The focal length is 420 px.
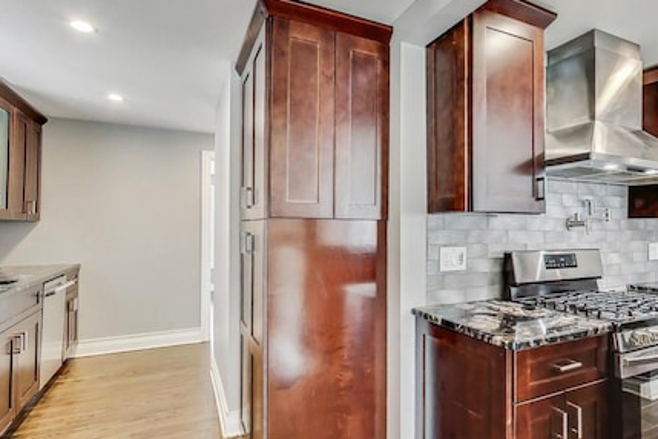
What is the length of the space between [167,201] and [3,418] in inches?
102

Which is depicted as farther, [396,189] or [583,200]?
[583,200]

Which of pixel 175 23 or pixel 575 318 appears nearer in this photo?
pixel 575 318

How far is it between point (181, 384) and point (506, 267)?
2.83 metres

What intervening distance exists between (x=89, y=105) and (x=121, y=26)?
5.88 ft

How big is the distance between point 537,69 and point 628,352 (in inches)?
53.2

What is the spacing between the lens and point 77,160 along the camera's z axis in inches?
181

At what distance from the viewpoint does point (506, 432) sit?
1409 millimetres

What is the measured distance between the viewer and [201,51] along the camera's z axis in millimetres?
2803

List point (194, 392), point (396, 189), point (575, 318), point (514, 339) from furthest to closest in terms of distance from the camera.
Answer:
point (194, 392), point (396, 189), point (575, 318), point (514, 339)

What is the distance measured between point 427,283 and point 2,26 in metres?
2.68

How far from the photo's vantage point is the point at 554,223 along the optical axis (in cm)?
246

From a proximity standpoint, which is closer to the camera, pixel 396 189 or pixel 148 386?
pixel 396 189

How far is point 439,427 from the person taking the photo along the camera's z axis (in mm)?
1836

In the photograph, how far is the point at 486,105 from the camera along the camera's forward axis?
1.88 m

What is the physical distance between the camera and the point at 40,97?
3.88 metres

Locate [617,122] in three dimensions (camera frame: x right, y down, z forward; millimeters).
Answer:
(1662, -558, 2327)

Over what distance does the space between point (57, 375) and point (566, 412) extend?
4.09 meters

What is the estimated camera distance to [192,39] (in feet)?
8.65

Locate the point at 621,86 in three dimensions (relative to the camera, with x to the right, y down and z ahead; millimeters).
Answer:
(1690, -760, 2342)

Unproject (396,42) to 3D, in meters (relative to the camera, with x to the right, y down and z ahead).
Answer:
(0.35, -0.87, 2.17)

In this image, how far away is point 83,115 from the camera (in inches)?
175

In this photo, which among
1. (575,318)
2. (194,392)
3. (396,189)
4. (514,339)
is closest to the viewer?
(514,339)
